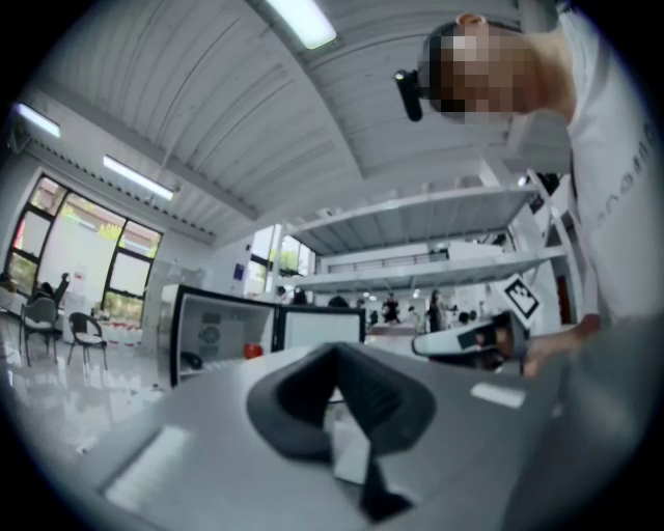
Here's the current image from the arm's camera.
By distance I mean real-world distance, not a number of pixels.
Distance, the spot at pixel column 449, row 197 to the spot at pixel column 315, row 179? Around 5.5 feet
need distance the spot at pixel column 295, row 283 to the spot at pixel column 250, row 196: Around 6.6 feet
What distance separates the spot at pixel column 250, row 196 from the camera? Around 7.3 feet
